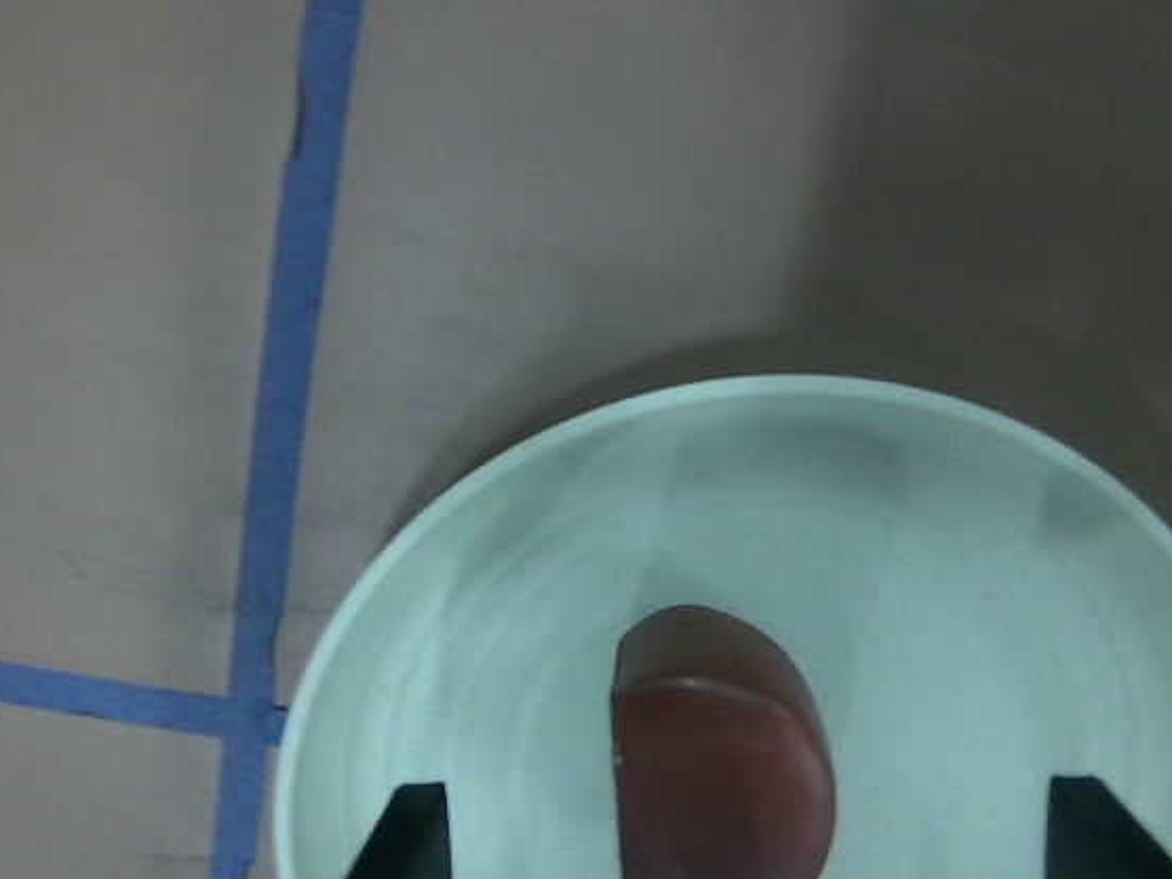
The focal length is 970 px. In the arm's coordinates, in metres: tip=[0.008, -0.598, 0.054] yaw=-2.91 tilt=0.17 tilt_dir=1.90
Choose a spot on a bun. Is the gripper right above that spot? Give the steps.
Bun: at (721, 776)
Where the gripper would land: (733, 750)
Error right in the image ≈ -0.002 m
Error up in the image ≈ -0.005 m
Image right, in the arm's axes = (cos(yaw), sin(yaw)) = (cos(-2.91), sin(-2.91)) = (-0.973, -0.230)
Image up, in the arm's axes = (-sin(yaw), cos(yaw)) = (0.230, -0.973)
Move = error right · image right + error up · image up = -0.002 · (-0.973, -0.230) + (-0.005) · (0.230, -0.973) = (0.001, 0.005) m
New position = tip + move = (0.008, -0.598) + (0.001, 0.005) = (0.009, -0.593) m
Distance to move = √(0.001² + 0.005²) = 0.005 m
Lined up (within 0.02 m)? 0.005 < 0.02, so yes
